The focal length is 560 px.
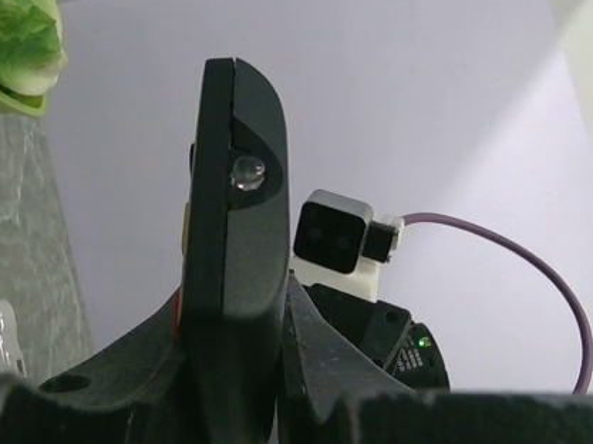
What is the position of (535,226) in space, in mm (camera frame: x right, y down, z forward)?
(386, 8, 916)

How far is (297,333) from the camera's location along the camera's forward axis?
100 mm

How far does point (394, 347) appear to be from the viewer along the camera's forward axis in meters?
0.299

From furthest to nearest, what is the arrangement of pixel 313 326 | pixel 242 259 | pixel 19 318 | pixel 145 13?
pixel 145 13
pixel 19 318
pixel 313 326
pixel 242 259

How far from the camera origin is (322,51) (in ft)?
2.995

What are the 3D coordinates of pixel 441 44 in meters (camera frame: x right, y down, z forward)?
(0.241, -0.295, 0.932)

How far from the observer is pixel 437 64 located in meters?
0.927

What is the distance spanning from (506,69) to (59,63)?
0.739 metres

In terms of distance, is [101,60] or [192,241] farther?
[101,60]

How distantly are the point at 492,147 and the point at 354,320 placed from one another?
692mm

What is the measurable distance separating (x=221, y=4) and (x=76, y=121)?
0.305 metres

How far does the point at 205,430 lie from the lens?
0.085 metres

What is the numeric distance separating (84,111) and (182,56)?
0.180 metres

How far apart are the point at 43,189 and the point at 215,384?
0.745 meters

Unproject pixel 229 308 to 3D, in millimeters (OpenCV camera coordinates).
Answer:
(-8, 11, 69)

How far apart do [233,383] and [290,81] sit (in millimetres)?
858

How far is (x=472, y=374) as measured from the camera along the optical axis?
2.843 ft

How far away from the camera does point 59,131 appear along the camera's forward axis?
856 millimetres

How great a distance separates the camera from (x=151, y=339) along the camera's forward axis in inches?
3.75

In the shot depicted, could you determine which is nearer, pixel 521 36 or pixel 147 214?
pixel 147 214

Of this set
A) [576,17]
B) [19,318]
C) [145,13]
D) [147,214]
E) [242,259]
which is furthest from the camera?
[576,17]

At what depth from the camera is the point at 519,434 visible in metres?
0.033

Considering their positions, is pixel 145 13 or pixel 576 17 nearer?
pixel 145 13
